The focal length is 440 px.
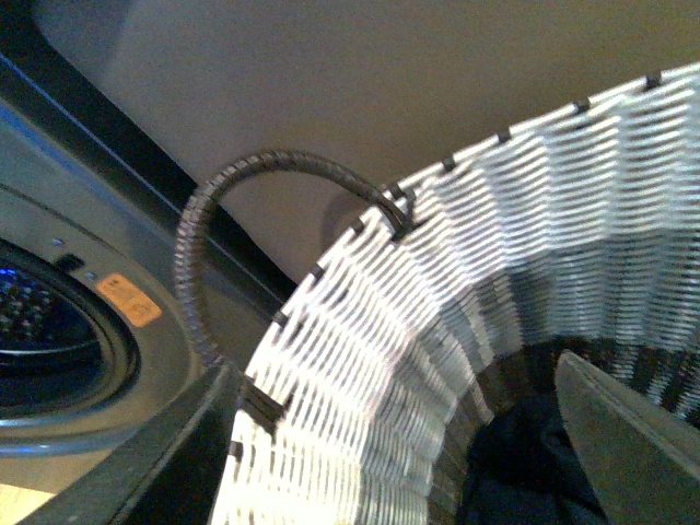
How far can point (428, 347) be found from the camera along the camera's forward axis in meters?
0.346

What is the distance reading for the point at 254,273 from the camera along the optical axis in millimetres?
391

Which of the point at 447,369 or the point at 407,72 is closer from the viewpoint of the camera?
the point at 407,72

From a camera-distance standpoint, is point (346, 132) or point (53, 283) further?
point (53, 283)

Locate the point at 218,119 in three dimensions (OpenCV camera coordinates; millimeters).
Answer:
(-84, -94, 276)

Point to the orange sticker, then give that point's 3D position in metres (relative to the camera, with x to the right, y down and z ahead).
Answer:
(129, 300), at (-0.190, 0.028, 0.374)

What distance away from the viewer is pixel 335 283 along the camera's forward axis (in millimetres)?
256

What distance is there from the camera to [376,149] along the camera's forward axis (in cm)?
29.8

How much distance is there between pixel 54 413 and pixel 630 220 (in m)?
0.641

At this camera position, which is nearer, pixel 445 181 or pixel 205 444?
pixel 205 444

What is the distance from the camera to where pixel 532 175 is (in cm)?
26.8

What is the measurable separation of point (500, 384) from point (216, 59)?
0.393 metres

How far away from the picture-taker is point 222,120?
0.907ft

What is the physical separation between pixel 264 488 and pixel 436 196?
0.611ft

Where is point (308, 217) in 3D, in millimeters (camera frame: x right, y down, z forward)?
(-33, -40, 347)

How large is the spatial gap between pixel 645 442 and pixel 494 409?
42.7cm

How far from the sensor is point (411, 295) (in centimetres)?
30.8

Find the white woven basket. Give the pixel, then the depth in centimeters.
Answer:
(438, 272), 30.9 centimeters

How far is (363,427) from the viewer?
29.8cm
